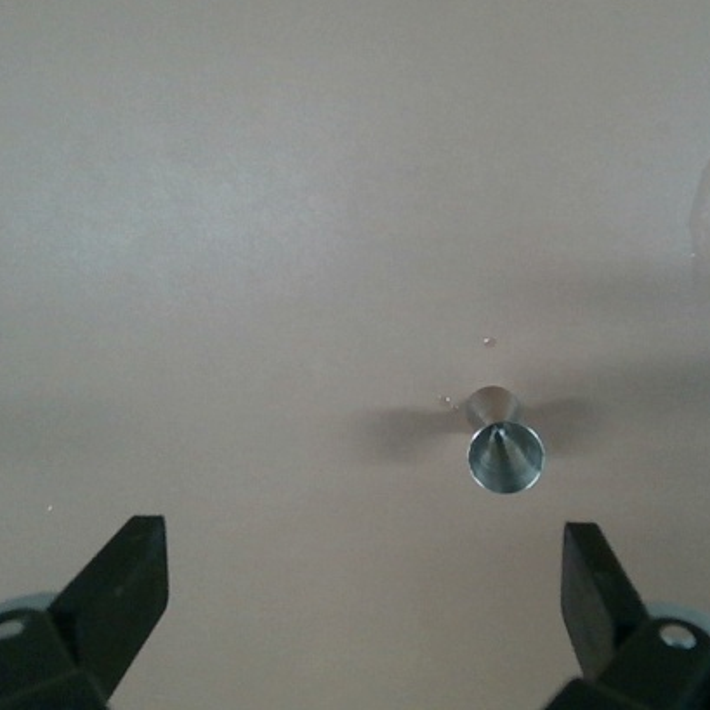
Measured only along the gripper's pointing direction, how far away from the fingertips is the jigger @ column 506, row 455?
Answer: Something like 26.2 centimetres.
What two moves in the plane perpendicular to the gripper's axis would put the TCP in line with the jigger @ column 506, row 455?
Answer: You'd move 7.2 centimetres to the right and 6.0 centimetres down.
